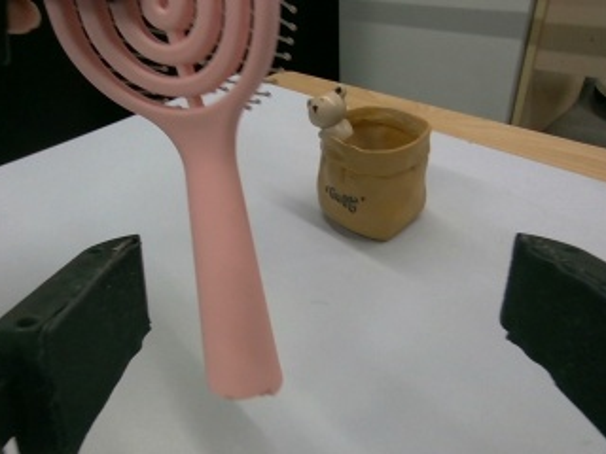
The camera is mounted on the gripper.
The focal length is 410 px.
1. in camera coordinates (x right, y down, z forward), what is the position of the handle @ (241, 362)? use centimeters.
(-1.7, 5.0, 15.0)
2. Give the position of the pink hairbrush in the camera frame (x right, y down, z forward), in centimeters.
(-3.7, -5.3, 12.2)
